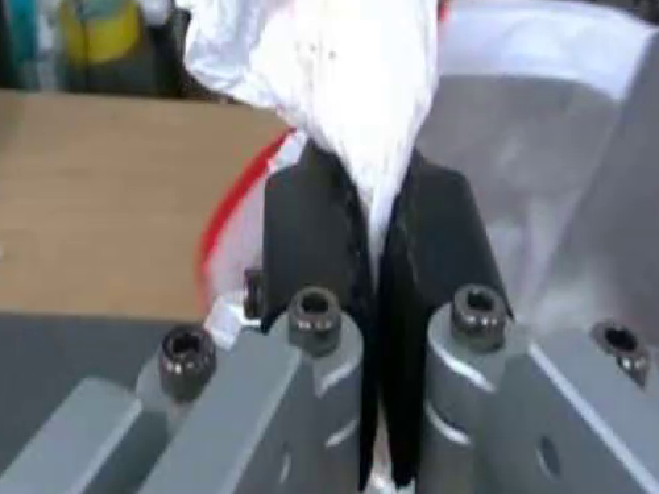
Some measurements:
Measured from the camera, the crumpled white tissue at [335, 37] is 117 mm away.
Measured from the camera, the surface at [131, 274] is 579 mm away.
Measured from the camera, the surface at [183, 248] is 608 mm away.
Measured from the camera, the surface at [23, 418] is 479 mm away.
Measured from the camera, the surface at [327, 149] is 123 mm away.
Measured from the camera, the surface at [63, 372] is 507 mm away.
